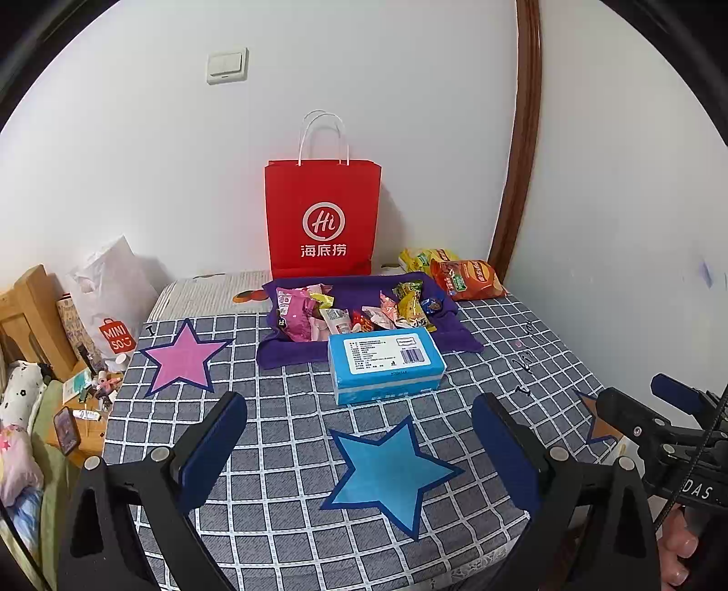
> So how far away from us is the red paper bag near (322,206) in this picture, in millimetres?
511 mm from the camera.
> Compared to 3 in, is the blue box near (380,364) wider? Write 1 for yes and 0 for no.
1
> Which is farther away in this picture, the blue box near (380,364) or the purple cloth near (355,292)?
Looks like the purple cloth.
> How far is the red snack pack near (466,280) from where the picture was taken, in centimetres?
Close to 61.6 cm.
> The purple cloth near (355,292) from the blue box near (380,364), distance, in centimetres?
Around 25.8 cm, point to point.
